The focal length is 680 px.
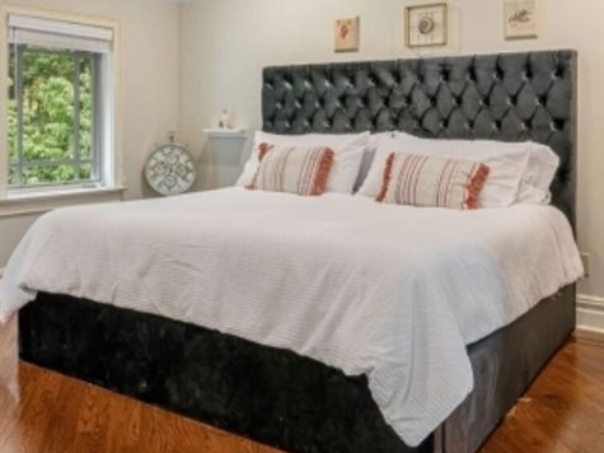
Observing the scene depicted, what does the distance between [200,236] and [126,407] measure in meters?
0.80

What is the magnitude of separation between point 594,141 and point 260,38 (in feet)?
7.89

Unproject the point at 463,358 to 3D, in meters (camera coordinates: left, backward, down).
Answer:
(-0.49, -2.28, 0.39)

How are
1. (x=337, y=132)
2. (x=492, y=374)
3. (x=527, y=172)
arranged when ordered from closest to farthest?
1. (x=492, y=374)
2. (x=527, y=172)
3. (x=337, y=132)

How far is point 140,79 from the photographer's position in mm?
5147

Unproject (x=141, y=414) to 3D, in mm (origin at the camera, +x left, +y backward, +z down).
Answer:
(664, -2840, 740)

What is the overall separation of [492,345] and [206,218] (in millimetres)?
1208

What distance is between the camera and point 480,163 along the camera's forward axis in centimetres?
371

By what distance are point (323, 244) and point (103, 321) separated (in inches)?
44.9

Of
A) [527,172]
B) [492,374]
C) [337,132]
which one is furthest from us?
[337,132]

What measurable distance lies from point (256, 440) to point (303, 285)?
65cm

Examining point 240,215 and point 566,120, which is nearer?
point 240,215

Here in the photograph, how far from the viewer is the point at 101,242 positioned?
2.91 m

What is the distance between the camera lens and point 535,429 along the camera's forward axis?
2.88 metres

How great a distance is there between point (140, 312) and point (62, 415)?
0.50 metres

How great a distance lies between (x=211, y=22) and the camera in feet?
17.3

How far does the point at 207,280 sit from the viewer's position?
2.63 metres

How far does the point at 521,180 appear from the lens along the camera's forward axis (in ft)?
12.4

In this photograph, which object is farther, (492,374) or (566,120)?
(566,120)

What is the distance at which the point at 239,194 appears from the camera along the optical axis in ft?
13.2

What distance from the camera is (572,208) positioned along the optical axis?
400 cm

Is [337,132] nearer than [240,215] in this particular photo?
No

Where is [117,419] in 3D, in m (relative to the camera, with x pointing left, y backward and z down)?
(0.75, -2.78, 0.75)
